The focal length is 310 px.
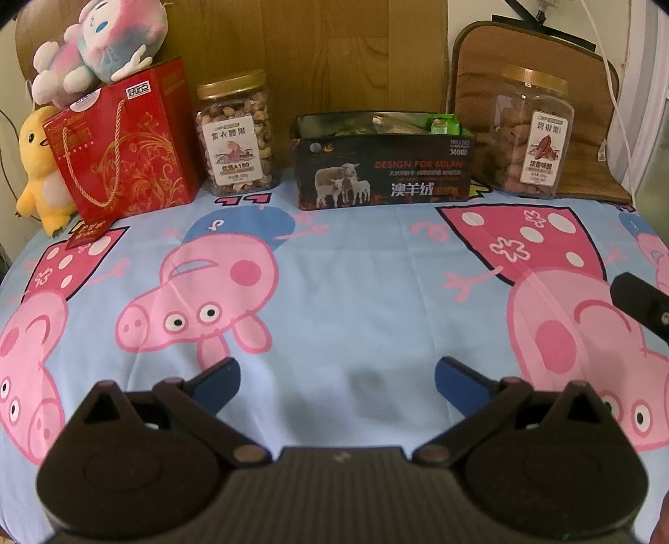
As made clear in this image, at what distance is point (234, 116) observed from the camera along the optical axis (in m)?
0.30

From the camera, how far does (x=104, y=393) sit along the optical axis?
7.0 centimetres

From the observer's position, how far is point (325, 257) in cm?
27.6

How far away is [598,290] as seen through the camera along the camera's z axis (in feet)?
0.76

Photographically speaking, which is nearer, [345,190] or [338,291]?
[338,291]

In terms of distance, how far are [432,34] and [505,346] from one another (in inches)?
16.84

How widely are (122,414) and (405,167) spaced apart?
0.32 m

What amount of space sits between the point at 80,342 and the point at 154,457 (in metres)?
0.27

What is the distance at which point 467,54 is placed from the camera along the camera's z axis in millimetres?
334

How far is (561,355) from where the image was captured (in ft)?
0.63

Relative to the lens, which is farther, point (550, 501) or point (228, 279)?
point (228, 279)

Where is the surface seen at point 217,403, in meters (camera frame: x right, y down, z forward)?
(-0.050, 0.046, 0.111)

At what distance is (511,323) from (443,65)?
0.39 meters

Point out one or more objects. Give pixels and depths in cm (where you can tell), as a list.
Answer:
- plush toy (96, 42)
- black open box (383, 171): 30.7 cm
- brown cushion (543, 62): 31.6 cm
- pecan jar (531, 134): 28.2 cm
- Peppa Pig tablecloth (356, 272): 26.2 cm
- yellow duck plush (40, 167)

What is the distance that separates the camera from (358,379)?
19.4 cm

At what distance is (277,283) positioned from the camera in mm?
257

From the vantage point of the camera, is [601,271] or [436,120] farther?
[436,120]

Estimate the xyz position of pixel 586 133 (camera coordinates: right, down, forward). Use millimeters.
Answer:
(465, -293, 397)
